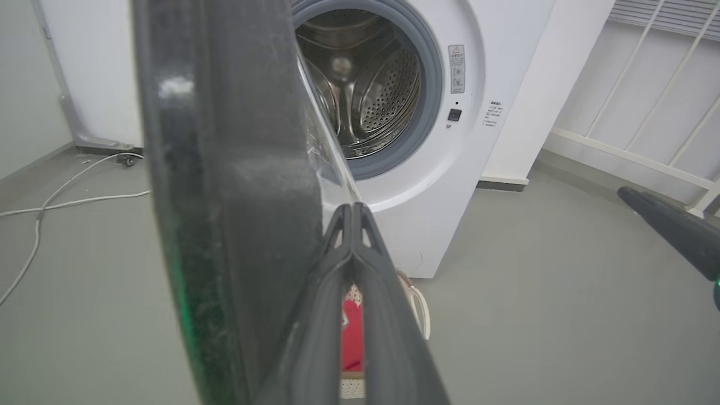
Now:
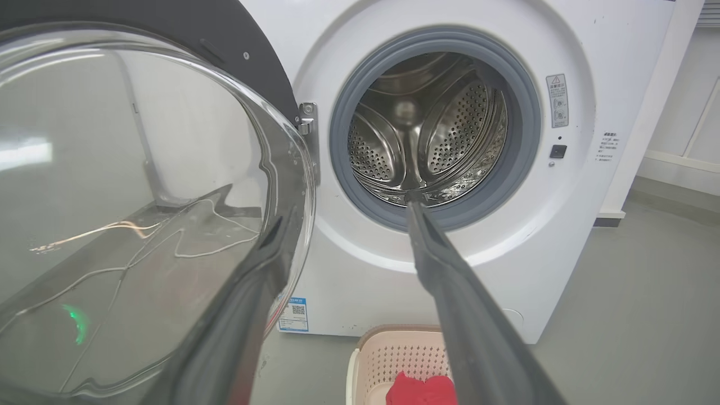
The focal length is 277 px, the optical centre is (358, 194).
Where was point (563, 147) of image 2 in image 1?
[459, 111]
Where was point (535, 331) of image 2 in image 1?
[431, 268]
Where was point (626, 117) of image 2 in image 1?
[509, 90]
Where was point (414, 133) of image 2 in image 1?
[349, 90]
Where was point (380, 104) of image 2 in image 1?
[318, 56]
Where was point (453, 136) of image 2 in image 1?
[385, 97]
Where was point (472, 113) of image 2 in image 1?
[403, 77]
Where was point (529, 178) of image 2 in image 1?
[430, 136]
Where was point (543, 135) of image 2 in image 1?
[443, 99]
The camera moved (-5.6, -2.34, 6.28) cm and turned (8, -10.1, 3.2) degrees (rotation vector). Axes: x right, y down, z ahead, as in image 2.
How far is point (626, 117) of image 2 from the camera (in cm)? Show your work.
In image 1: (509, 90)
Lens distortion: too large to triangulate
Estimated depth ≈ 39.7 cm
